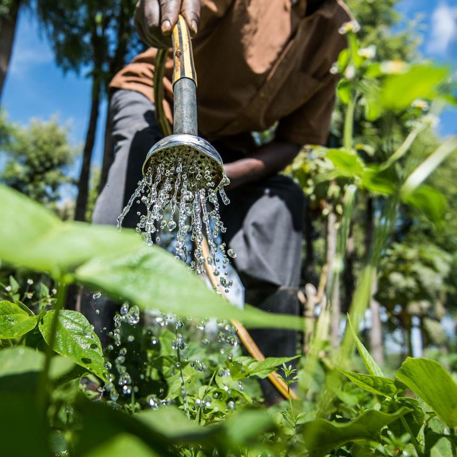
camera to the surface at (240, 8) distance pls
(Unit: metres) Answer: Roughly 1.38 m.
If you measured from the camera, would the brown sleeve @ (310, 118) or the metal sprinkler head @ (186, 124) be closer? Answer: The metal sprinkler head.
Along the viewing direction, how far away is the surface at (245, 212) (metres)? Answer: Roughly 1.52 m.
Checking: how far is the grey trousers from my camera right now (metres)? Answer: Roughly 1.51 m.
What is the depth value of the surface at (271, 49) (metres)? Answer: Roughly 1.42 m.
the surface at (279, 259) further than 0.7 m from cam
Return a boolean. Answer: True
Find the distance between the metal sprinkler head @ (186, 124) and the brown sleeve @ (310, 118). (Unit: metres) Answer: Roughly 0.76 m.
